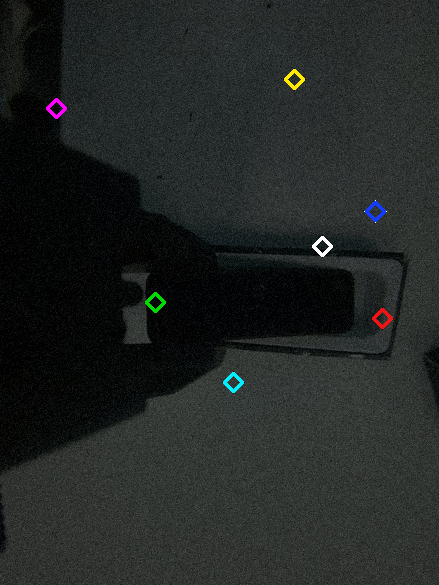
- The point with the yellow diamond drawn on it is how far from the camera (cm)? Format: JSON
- {"value_cm": 12.5}
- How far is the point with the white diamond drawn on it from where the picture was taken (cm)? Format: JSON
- {"value_cm": 14.0}
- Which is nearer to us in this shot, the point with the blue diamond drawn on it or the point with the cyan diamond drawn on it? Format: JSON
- {"value": "point with the blue diamond drawn on it"}
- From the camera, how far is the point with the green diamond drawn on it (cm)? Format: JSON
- {"value_cm": 10.4}
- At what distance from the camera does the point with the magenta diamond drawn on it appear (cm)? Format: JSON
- {"value_cm": 13.9}
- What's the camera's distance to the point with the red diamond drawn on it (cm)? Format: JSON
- {"value_cm": 12.2}
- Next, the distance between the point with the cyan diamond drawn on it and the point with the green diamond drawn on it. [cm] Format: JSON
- {"value_cm": 8.3}
